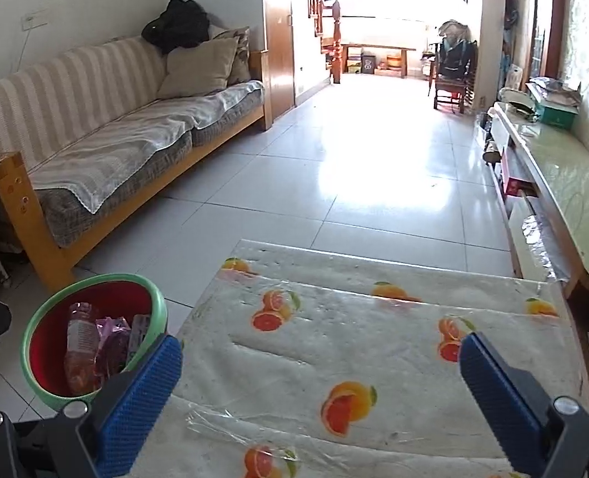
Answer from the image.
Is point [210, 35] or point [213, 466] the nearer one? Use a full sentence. Of point [213, 466] and point [210, 35], the one nearer the lens is point [213, 466].
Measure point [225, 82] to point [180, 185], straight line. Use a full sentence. distance from point [225, 82] to point [180, 185] is roughly 0.72 metres
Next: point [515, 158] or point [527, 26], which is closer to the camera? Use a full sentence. Between point [515, 158] and point [527, 26], the one more in the foreground is point [515, 158].
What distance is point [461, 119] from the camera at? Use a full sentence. Point [461, 119] sits 2.60 metres from the camera.
